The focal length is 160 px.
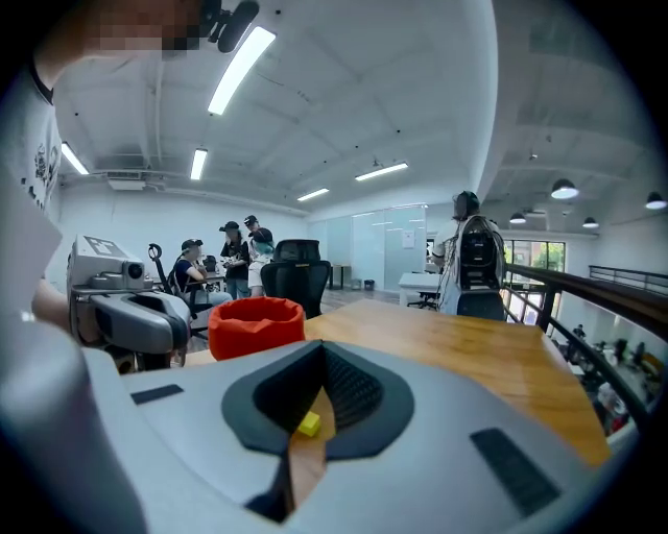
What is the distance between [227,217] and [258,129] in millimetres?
2541

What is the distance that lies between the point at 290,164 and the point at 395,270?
13.442 ft

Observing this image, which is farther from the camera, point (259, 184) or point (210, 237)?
point (259, 184)

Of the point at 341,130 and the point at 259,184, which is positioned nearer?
the point at 341,130

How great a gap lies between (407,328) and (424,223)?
4.009m

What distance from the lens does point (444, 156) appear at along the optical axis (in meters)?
2.769

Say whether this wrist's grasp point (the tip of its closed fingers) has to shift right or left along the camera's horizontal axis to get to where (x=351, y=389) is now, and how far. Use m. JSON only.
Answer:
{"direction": "right", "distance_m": 0.021}

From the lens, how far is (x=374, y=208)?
4426mm

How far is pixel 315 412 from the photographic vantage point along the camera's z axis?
246 mm

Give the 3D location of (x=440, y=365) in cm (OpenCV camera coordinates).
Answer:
(32.4, 28.1, 34.1)

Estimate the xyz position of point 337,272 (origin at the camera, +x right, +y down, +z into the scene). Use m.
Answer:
(0.393, 0.225, 5.136)

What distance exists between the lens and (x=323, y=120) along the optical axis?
93.56 inches

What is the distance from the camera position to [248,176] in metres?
4.203

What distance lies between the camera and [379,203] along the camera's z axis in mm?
4321

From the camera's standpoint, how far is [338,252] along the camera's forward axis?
17.211ft

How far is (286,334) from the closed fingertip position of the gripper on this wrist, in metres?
0.147

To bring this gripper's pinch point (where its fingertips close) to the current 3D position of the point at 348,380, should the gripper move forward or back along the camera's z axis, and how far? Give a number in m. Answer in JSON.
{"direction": "back", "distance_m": 0.029}

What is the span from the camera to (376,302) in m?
0.969

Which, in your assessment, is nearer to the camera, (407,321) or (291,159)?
(407,321)

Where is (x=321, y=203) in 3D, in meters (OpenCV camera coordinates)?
(-0.132, -2.279, 5.550)

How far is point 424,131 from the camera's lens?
2.298 metres

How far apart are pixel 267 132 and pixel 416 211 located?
13.138ft

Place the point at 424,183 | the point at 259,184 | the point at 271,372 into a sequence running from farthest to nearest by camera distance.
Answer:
the point at 259,184, the point at 424,183, the point at 271,372

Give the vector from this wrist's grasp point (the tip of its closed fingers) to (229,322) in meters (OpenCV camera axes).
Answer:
(-0.137, 0.032, 0.100)

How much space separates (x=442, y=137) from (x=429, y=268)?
307.9cm

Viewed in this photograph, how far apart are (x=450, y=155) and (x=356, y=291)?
14.010 ft

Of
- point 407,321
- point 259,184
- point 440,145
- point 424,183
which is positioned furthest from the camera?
point 259,184
